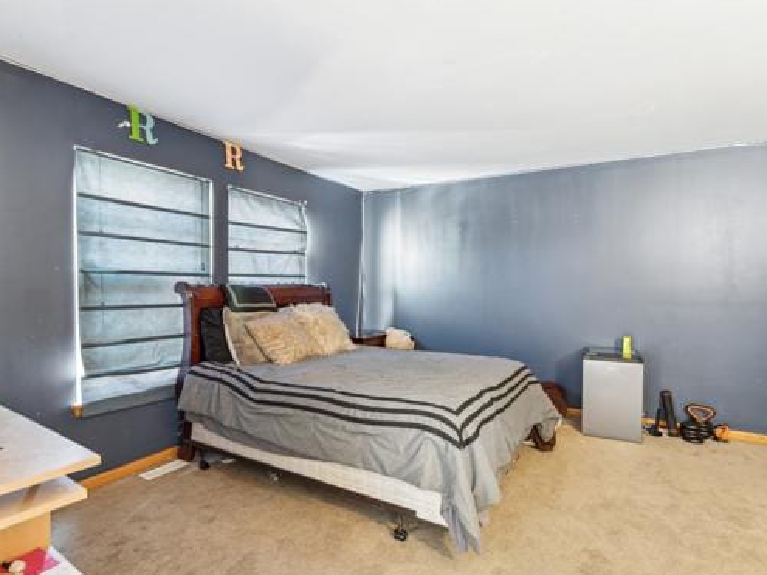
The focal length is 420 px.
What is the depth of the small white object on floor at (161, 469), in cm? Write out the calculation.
Edge pixels: (142, 479), (187, 461)
True size: about 32.1 cm
Apparent size = sqrt((187 - 142)^2 + (479 - 461)^2) = 48 px
Distance = focal length * true size / apparent size = 420 * 32.1 / 48 = 280.9 cm
